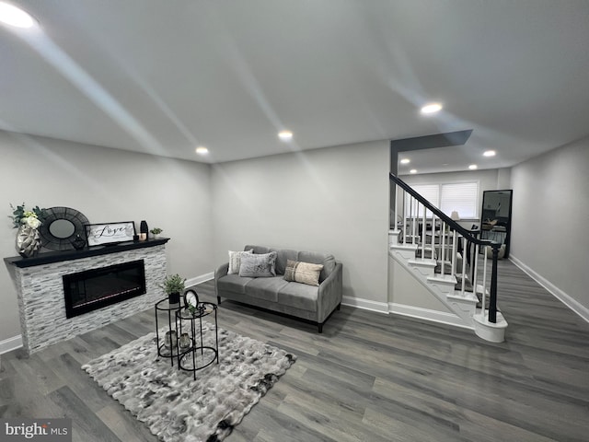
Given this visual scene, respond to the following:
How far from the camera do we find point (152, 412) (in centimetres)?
191

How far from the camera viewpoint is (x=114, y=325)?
132 inches

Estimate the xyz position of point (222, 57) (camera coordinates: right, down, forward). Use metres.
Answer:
(-0.44, -1.00, 1.47)

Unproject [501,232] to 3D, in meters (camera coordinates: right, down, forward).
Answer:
(5.55, 0.31, 6.48)

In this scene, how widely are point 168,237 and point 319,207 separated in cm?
290

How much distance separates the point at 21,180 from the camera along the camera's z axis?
290 centimetres

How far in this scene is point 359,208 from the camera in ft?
12.0

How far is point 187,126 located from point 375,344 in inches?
131

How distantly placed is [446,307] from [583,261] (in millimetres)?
2076

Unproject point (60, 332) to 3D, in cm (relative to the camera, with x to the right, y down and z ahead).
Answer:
(-286, 137, 295)

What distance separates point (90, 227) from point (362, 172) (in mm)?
3995

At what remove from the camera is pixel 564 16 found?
113 cm

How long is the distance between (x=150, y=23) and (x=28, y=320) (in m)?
3.49

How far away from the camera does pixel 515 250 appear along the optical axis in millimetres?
6000

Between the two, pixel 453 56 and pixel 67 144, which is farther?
pixel 67 144

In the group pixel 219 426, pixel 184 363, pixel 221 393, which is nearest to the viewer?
pixel 219 426

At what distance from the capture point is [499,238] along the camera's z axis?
6535 mm

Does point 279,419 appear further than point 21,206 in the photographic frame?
No

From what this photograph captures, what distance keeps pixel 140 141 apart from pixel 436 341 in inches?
182

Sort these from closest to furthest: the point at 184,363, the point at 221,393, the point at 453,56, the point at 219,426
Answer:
1. the point at 453,56
2. the point at 219,426
3. the point at 221,393
4. the point at 184,363

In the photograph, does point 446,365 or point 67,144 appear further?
point 67,144

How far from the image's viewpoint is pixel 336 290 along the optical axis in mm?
3482

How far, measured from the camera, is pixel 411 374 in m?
2.30
